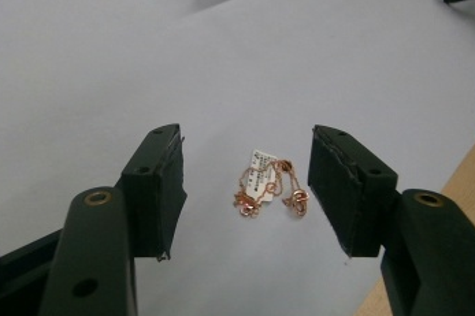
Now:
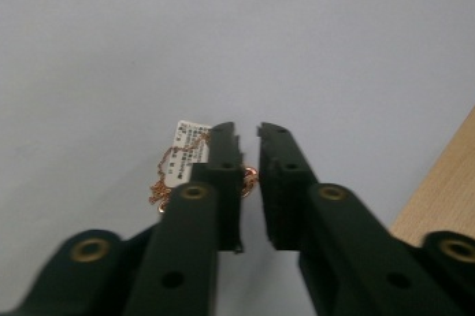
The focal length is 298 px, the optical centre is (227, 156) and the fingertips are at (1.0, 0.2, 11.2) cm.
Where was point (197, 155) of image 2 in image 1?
[267, 175]
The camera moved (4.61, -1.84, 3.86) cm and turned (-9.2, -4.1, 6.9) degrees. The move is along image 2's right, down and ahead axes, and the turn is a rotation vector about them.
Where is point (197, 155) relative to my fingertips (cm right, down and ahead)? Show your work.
In image 1: (267, 175)
Lens distortion: small
Without the rotation = (267, 175) rotated by (9.2, 4.1, -6.9) degrees = (288, 121)
Disparity in x = 288 - 197 = 91 px
Pixels from centre = 288 - 227 = 61 px
Depth = (focal length · move right - pixels from centre · move ahead) / disparity = (298 · 4.61 - 61 · 3.86) / 91 = (1373.78 - 235.46) / 91 = 1138.32 / 91 = 12.5 cm
Right of the camera = (x - centre x) · depth / focal length = (197 - 227) · 12.5 / 298 = -1.3 cm
Down from the camera = (y - centre y) · depth / focal length = (155 - 156) · 12.5 / 298 = 0.0 cm
From the fingertips = (right, down, depth) - fingertips = (-1.3, 0.0, 12.5) - (1.0, 0.2, 11.2) = (-2.3, -0.2, 1.3) cm
Would closing now pinch that exact spot? maybe
